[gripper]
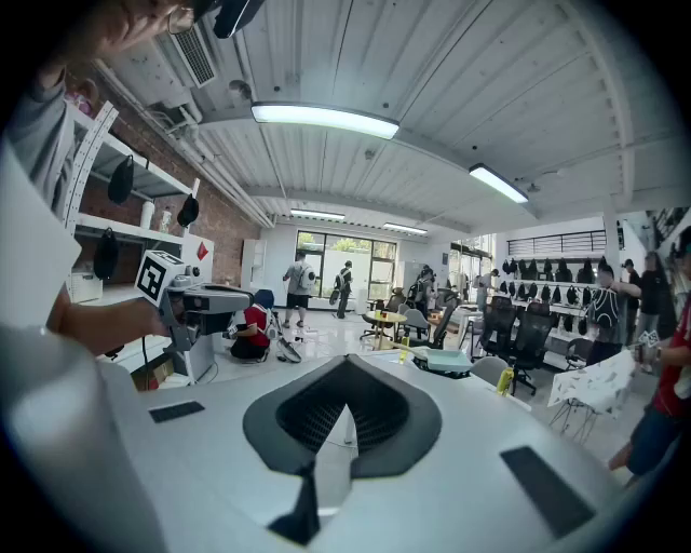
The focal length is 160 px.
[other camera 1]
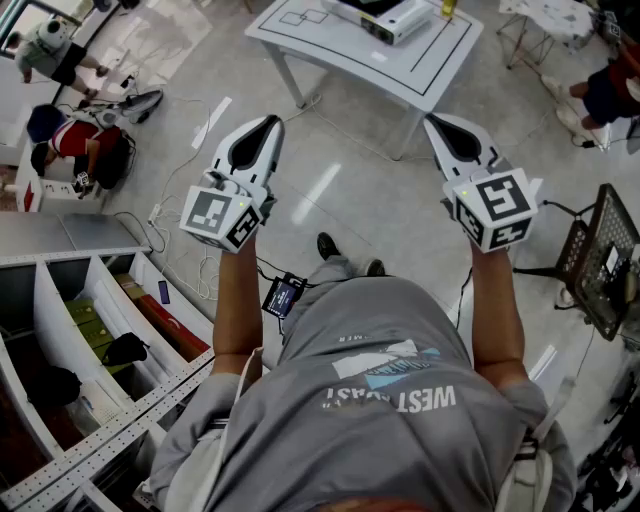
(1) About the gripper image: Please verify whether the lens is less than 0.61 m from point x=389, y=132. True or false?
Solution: false
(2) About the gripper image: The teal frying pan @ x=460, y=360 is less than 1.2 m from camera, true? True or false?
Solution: true
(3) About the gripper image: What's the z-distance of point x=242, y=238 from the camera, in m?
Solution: approximately 3.50 m
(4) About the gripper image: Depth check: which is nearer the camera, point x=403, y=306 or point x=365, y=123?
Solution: point x=365, y=123
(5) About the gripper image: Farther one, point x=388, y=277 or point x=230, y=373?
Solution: point x=388, y=277
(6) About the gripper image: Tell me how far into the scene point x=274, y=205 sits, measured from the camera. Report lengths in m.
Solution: approximately 3.89 m
